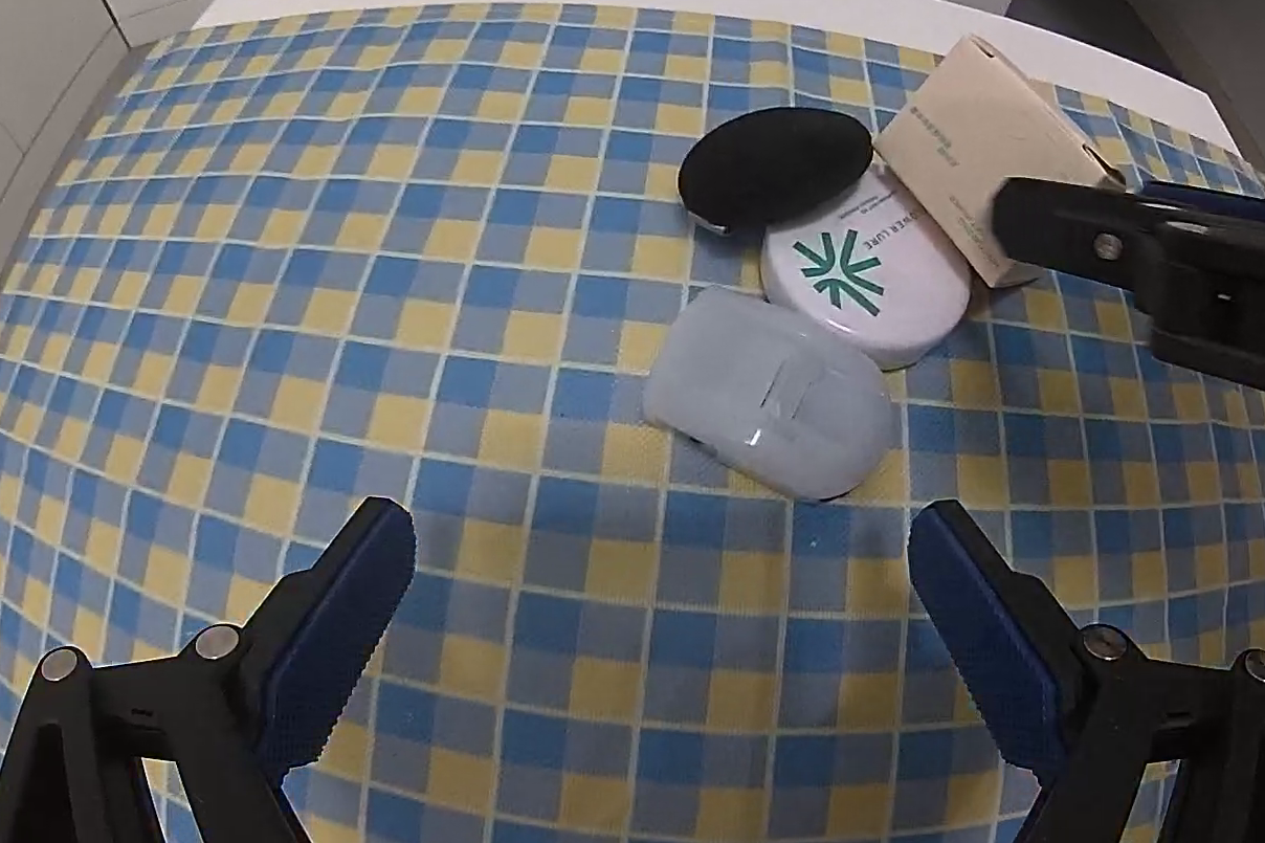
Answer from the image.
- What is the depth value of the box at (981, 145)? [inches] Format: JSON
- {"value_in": 5.3}
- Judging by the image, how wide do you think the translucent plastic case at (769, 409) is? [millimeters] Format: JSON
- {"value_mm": 37}
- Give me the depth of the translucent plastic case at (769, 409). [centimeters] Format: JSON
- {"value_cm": 13.7}
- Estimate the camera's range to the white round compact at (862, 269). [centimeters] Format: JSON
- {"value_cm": 15.0}
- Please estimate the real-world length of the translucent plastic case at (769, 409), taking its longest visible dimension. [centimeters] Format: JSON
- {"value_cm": 5.6}
